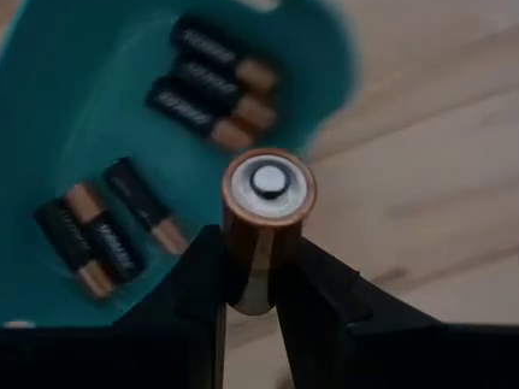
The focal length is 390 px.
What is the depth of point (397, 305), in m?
0.063
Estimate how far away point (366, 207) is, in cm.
17.8
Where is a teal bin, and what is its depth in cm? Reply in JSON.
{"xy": [60, 118], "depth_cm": 16.4}
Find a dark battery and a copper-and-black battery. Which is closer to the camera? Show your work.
Dark battery: at (174, 99), depth ≈ 16.3 cm
Copper-and-black battery: at (270, 184), depth ≈ 6.6 cm
Compare the depths: 6.6 < 16.3
Closer to the camera: copper-and-black battery
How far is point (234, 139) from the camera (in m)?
0.164
